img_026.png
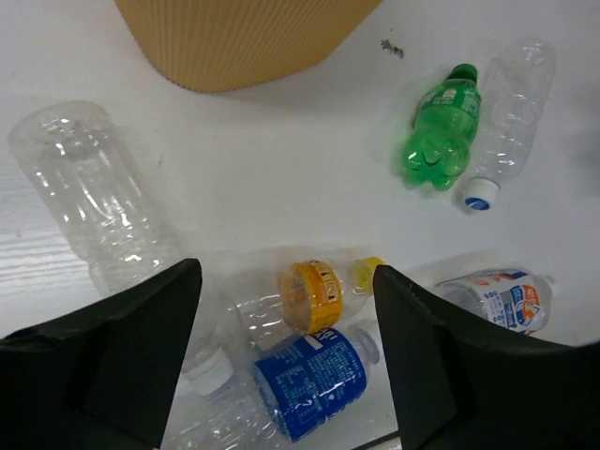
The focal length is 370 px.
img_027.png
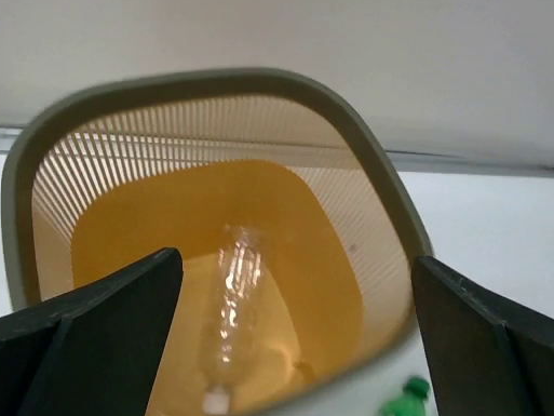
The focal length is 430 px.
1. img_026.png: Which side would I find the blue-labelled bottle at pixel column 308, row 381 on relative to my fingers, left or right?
right
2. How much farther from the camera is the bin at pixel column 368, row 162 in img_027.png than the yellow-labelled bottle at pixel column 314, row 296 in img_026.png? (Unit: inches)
3
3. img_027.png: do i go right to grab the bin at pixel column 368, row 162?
Yes.
